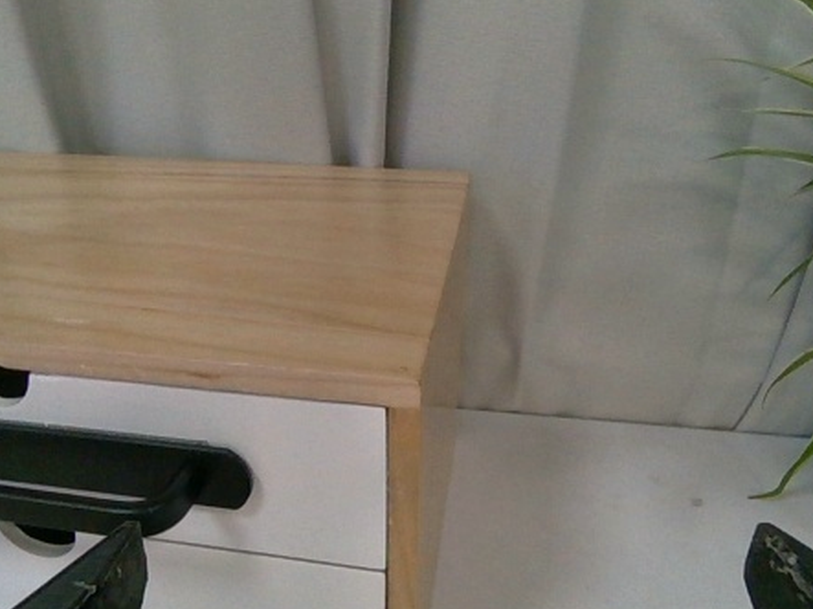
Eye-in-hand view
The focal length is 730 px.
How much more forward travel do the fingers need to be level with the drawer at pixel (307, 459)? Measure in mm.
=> 147 mm
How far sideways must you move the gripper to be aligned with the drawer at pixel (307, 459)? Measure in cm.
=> left: 3.3 cm
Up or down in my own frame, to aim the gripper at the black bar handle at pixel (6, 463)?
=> down
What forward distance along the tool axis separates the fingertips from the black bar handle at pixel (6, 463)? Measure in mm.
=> 158 mm
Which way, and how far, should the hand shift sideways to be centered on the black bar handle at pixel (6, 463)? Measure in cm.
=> left: 15.5 cm
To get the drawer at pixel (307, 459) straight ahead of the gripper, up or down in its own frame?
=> down
